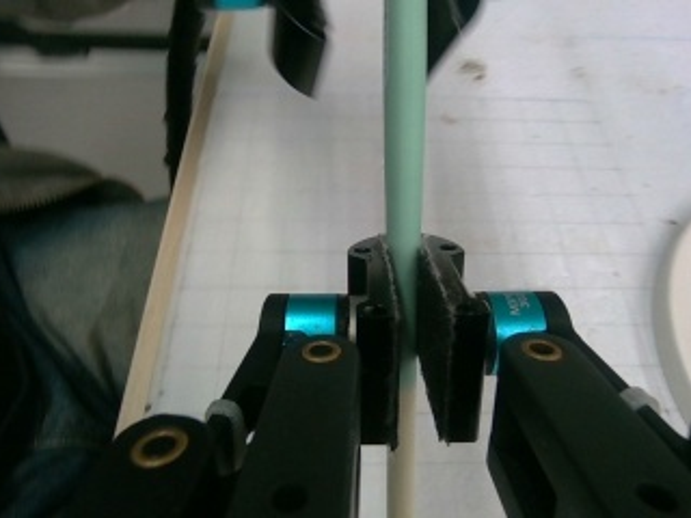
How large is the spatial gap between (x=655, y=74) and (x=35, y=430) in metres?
0.458

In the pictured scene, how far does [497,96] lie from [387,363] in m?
0.270

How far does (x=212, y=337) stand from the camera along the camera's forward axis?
0.210 m

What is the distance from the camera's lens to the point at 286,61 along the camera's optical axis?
95mm

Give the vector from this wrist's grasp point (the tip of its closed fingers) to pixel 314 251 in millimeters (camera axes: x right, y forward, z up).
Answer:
(-26, 123, 10)

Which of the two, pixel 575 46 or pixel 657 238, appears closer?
pixel 657 238

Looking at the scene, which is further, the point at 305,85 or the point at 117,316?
the point at 117,316

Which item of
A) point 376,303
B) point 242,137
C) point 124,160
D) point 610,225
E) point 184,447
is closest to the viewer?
point 184,447

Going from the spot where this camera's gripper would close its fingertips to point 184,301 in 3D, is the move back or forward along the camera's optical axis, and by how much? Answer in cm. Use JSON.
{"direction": "forward", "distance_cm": 10.7}

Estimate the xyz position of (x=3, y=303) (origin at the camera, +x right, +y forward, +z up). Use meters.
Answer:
(-0.222, 0.307, -0.029)

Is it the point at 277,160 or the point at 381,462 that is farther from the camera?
the point at 277,160

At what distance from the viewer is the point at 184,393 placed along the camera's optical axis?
7.72 inches

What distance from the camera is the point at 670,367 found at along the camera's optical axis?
199 mm

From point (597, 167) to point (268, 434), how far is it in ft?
0.898

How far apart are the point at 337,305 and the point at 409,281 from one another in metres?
0.022

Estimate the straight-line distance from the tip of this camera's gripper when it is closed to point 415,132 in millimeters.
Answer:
37

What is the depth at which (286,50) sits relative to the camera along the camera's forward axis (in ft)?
0.311

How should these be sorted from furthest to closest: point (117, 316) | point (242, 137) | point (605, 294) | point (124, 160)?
point (124, 160) > point (117, 316) > point (242, 137) > point (605, 294)

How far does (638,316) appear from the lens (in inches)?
8.54

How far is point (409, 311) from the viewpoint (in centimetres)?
9.9

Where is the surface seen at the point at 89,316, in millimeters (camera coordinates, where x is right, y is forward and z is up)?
(-169, 312, -38)

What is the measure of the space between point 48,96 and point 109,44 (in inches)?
10.15

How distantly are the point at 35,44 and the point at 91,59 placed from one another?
0.623 ft

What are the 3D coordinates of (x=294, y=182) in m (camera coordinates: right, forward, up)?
(-0.028, 0.259, 0.042)

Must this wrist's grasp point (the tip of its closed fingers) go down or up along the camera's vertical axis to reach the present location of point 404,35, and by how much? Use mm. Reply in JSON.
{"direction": "up", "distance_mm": 48}

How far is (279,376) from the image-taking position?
0.064 m

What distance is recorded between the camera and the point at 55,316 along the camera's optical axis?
0.309 meters
